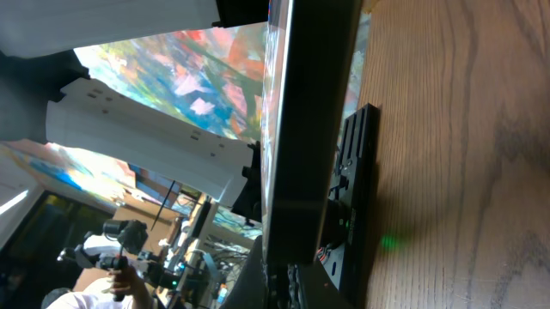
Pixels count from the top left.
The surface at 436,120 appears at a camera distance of 12.5 inches.
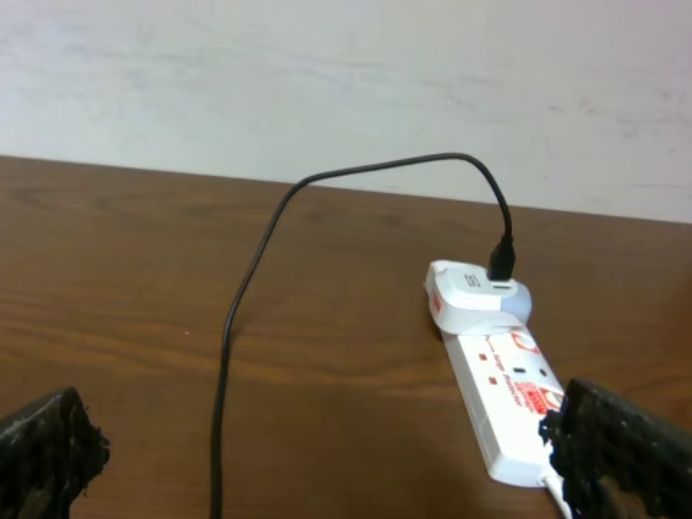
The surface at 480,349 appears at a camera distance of 13.3 inches.
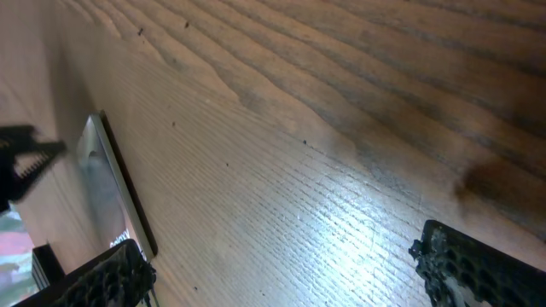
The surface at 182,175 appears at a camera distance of 8.5 inches.
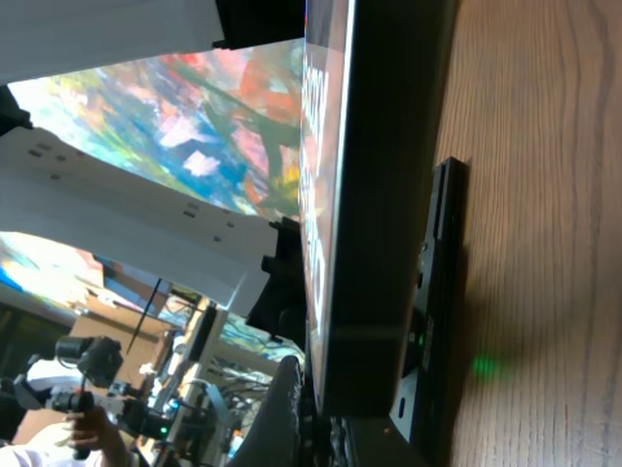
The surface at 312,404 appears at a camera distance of 2.9 inches.
